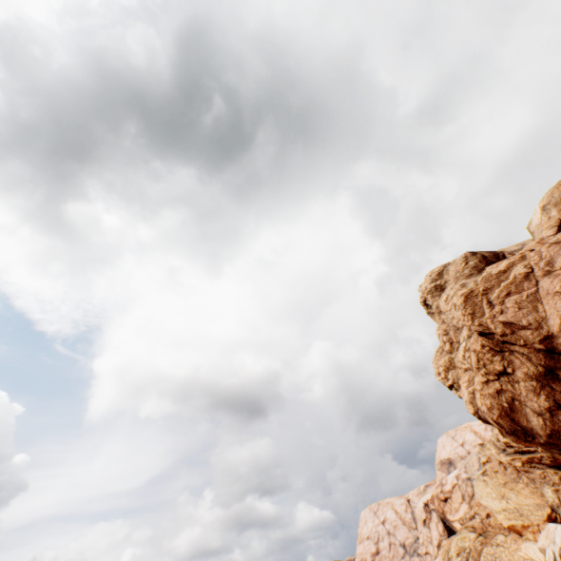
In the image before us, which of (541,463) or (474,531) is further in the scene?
(474,531)

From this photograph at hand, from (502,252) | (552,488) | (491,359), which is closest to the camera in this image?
(491,359)

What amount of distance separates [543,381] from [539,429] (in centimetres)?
323

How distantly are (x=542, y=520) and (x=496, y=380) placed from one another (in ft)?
182

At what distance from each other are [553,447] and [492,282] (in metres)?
11.3

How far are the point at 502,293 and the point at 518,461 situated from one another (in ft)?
172

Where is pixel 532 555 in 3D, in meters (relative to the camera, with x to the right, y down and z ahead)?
(45.70, 49.21, 52.74)

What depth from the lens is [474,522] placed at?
67.2 m

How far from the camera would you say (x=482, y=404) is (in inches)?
857

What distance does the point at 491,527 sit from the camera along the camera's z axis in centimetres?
6457

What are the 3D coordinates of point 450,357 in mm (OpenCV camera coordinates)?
(15369, 6831, 26547)

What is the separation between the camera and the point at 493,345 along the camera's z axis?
21040mm

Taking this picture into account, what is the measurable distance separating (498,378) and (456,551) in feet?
225

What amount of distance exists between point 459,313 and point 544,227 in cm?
1447

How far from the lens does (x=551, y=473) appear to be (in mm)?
48481

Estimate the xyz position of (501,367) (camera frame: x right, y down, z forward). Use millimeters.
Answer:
(15425, 6008, 20475)

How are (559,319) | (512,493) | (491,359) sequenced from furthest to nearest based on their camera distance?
(512,493) → (491,359) → (559,319)

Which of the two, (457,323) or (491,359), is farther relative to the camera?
(457,323)

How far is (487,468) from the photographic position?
6245 centimetres

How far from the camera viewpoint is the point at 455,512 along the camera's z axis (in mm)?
76583

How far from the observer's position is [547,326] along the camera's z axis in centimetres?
1804

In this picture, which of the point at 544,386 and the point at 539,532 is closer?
the point at 544,386

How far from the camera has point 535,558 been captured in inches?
2053
